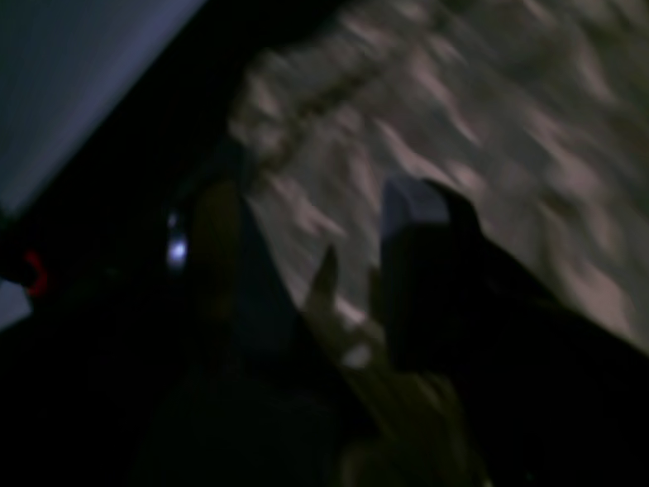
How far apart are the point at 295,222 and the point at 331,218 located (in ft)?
0.10

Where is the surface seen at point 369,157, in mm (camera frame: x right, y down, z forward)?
(31, -59, 310)

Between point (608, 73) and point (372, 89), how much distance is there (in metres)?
0.14

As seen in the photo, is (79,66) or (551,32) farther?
(79,66)

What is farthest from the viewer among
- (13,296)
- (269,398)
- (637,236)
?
(13,296)

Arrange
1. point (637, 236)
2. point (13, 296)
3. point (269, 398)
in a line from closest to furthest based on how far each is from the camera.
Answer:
point (637, 236), point (269, 398), point (13, 296)

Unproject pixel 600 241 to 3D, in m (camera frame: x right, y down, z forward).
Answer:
(0.137, -0.001, 0.224)

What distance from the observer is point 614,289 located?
216 mm

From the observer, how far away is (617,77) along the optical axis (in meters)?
0.23

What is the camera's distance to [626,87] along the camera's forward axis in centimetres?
23.2

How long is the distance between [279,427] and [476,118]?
0.778ft

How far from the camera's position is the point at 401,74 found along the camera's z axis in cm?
31.0

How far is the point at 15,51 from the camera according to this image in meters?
0.48

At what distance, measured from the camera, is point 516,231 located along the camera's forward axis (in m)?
0.25

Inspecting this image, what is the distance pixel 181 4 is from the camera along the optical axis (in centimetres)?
48.3

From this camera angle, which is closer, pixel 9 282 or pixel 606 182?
pixel 606 182

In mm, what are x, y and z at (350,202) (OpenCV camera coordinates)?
(18, -28, 311)

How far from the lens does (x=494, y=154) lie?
0.860 ft

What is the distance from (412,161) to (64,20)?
43.0cm

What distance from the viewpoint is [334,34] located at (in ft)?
1.16

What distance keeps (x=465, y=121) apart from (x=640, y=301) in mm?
136

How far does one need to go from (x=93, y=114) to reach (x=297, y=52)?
0.955ft

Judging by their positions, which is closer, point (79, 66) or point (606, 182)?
point (606, 182)
